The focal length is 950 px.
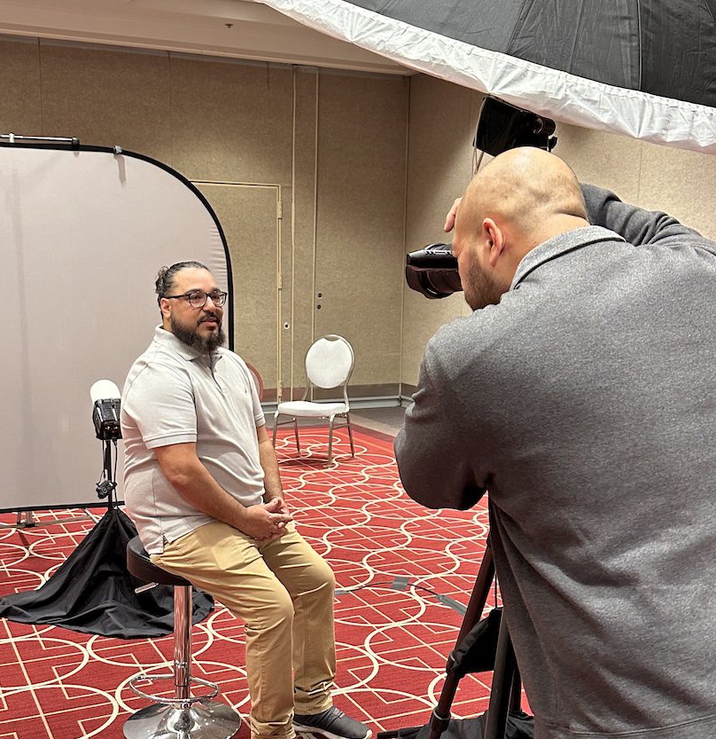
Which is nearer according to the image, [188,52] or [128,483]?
[128,483]

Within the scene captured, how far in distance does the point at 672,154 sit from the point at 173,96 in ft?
15.1

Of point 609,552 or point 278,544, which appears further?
point 278,544

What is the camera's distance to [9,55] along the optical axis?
819 centimetres

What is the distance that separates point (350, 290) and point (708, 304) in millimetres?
8733

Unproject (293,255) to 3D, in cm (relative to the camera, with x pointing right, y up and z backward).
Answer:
(-65, 114, -953)

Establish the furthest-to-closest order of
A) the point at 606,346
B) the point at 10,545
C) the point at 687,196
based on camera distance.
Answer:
the point at 687,196 > the point at 10,545 > the point at 606,346

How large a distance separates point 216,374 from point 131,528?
1477 millimetres

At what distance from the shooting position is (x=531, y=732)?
2203mm

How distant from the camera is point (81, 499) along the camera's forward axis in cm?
436

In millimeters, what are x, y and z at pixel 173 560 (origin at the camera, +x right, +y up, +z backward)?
(-535, -552, -2718)

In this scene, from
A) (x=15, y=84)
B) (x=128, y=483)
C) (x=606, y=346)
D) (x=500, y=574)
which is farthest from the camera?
(x=15, y=84)

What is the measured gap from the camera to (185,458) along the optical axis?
268cm

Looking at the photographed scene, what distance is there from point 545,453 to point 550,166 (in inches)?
15.3

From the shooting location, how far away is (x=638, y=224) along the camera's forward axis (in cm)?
149

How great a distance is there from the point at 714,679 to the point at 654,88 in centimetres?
74

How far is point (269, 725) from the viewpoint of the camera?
2.71 metres

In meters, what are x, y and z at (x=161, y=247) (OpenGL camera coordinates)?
(-0.91, 0.56, -4.36)

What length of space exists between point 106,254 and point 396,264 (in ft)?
19.7

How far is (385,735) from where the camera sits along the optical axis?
113 inches

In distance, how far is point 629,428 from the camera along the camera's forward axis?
1.11 metres

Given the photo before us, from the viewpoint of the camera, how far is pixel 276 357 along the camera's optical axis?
9.55 metres

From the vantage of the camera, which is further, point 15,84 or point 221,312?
point 15,84
